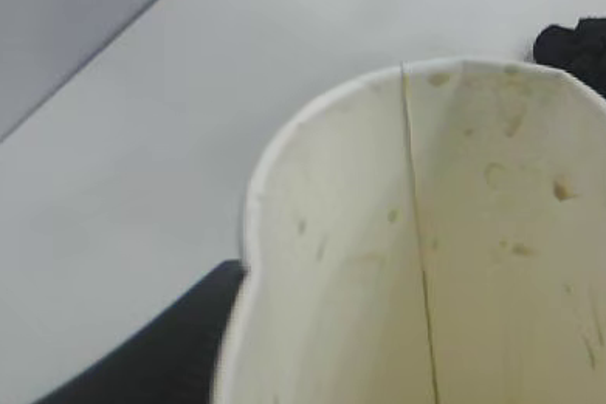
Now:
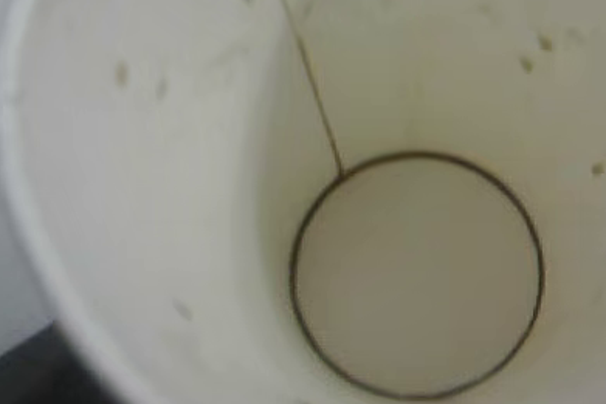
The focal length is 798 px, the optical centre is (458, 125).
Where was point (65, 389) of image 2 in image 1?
on the gripper
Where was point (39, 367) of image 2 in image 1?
on the gripper
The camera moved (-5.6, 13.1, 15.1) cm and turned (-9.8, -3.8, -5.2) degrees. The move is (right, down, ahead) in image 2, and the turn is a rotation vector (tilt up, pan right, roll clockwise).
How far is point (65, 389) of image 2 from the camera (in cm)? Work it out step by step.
Match in image 1: it moves with the camera, so can't triangulate
Depth ~ 8.8 cm
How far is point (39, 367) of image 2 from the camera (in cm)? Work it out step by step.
Match in image 1: it moves with the camera, so can't triangulate
Depth ~ 8.8 cm
